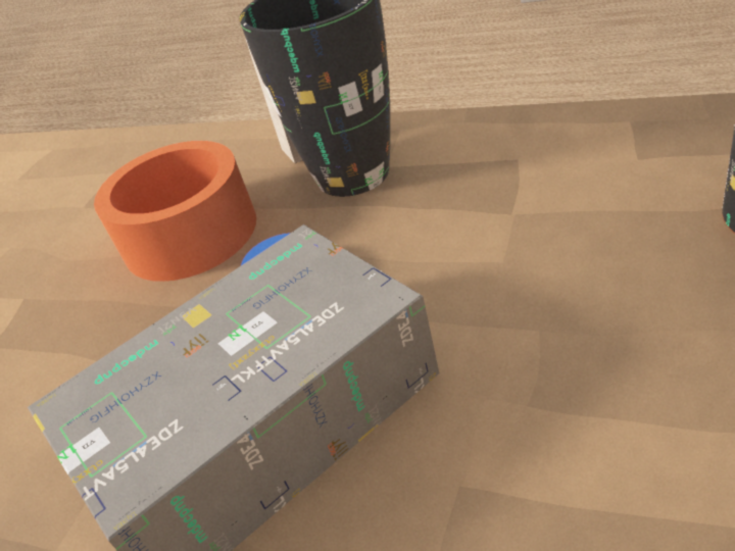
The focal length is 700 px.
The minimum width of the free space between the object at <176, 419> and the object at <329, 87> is 0.09 metres.
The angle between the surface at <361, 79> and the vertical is 6 degrees.
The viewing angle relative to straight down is 50 degrees.
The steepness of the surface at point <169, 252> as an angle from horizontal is 90 degrees.
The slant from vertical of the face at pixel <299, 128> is 8 degrees.
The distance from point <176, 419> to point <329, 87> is 0.23 metres.
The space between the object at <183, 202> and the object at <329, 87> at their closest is 0.04 metres.
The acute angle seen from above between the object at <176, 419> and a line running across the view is 41 degrees.
